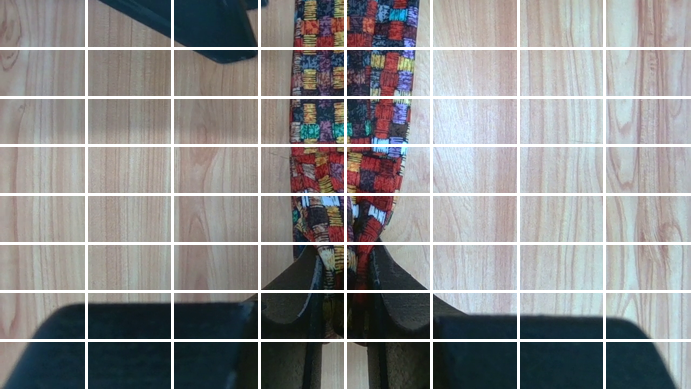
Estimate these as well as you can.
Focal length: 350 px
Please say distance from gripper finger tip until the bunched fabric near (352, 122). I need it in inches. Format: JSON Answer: {"estimate_in": 2.0}
